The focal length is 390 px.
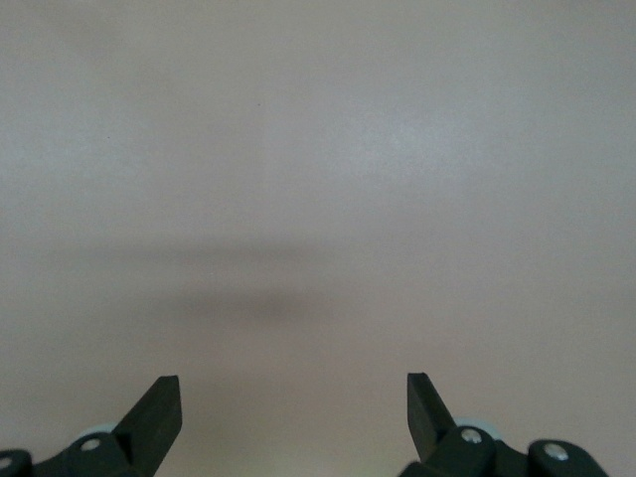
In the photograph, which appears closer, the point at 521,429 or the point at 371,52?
the point at 371,52

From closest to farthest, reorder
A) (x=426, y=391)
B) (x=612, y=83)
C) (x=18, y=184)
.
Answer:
(x=426, y=391) → (x=612, y=83) → (x=18, y=184)

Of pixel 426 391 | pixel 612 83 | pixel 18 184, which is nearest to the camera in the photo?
pixel 426 391

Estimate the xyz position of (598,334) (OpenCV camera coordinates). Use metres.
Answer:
(0.443, 0.150, 0.606)

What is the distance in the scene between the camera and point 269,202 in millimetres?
599

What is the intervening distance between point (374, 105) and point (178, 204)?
337mm

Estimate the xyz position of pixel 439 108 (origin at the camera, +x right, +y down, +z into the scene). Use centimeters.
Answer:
(17.8, -19.6, 57.1)

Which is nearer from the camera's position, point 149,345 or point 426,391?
point 426,391

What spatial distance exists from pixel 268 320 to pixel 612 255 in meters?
0.547

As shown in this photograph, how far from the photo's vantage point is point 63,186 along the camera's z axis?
1.981 ft

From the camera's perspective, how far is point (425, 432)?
0.126 m

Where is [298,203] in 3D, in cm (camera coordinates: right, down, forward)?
(-3.4, -5.7, 59.8)

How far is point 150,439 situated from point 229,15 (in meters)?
0.599

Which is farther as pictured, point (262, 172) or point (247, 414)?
point (247, 414)

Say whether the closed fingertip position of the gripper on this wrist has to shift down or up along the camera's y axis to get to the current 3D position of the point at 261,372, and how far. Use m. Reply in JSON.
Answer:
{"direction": "down", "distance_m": 0.158}

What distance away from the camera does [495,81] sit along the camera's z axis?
0.563 meters

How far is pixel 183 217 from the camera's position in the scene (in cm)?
60.5

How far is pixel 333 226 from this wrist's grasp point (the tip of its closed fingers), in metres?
0.445

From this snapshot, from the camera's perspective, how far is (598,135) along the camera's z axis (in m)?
0.567

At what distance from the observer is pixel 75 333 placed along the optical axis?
0.634 meters

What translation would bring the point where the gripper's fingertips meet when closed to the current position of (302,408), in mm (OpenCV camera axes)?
(-19, 222, 476)

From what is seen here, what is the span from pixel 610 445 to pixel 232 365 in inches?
25.04

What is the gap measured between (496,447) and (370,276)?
1.679ft

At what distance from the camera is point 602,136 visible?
567 mm

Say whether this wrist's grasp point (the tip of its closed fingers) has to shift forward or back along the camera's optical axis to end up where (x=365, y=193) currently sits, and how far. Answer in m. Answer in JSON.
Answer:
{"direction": "forward", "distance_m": 0.429}

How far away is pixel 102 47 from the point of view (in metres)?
0.577

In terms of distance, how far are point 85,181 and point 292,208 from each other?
330 millimetres
